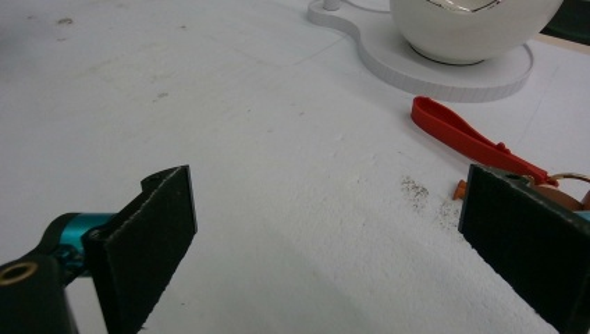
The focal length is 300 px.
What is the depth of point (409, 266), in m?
0.160
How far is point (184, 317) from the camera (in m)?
0.144
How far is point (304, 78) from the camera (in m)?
0.286
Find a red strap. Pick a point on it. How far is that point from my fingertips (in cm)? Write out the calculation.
Where the fingertips would meet: at (318, 184), depth ≈ 11.2 cm
Red strap: at (465, 137), depth ≈ 20.9 cm
Ahead = object depth − fingertip depth = 20.9 − 11.2 = 9.7 cm
Right of the fingertips ≈ 11.0 cm
Down from the fingertips ≈ -2.7 cm
Distance = √(ahead² + right² + down²) = √(9.7² + 11.0² + (-2.7)²) = 14.9 cm
